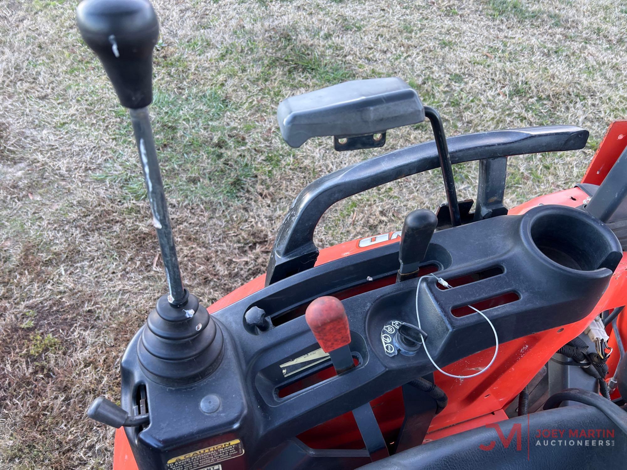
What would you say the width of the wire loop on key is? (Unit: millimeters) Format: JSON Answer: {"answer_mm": 75}
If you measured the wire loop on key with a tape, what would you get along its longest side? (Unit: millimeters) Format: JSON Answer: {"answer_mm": 123}
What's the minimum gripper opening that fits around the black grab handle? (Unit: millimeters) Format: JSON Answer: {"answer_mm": 33}
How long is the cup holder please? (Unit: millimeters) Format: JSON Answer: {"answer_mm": 115}
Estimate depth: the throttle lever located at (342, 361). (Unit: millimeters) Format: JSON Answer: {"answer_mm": 790}
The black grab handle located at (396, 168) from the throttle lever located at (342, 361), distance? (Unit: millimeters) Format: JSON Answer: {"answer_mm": 282}
